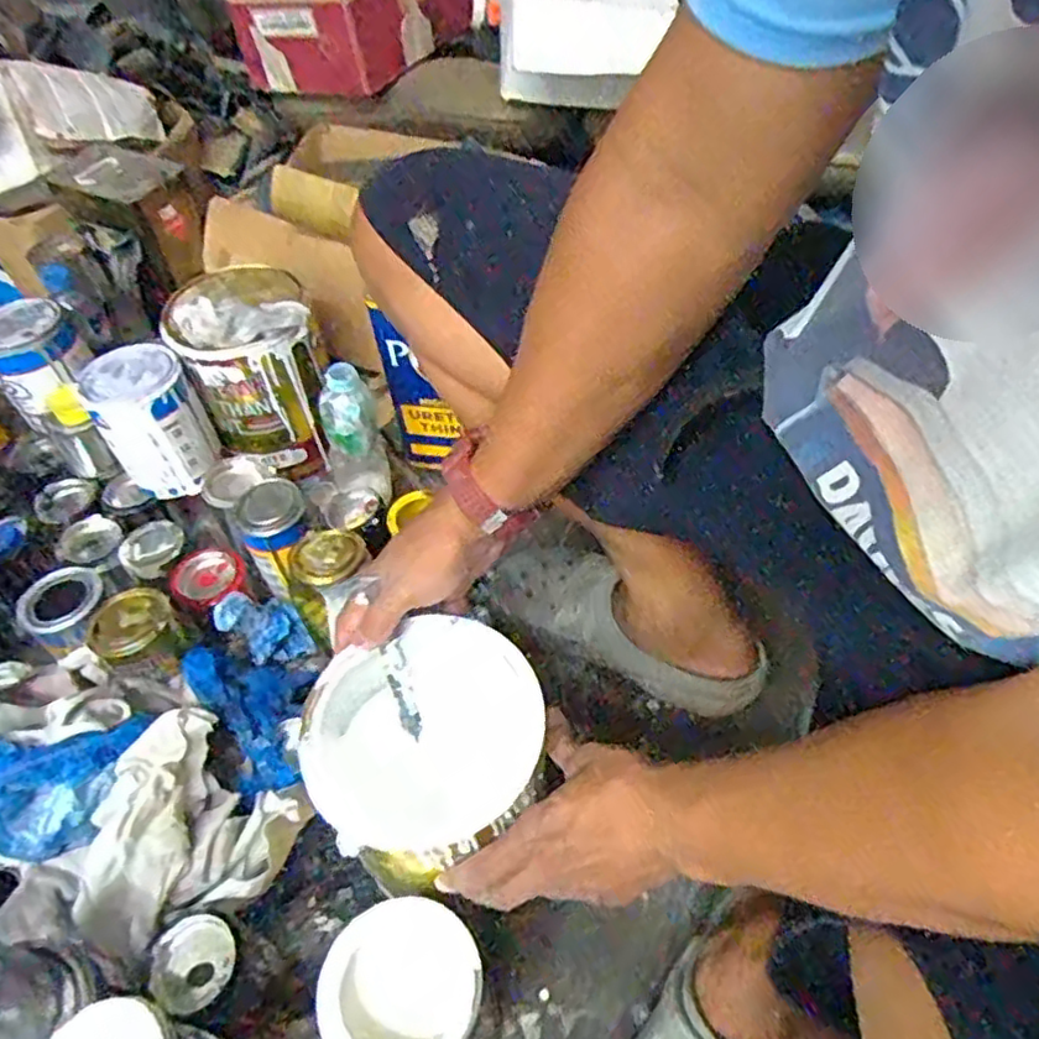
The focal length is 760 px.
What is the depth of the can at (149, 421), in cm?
84.1
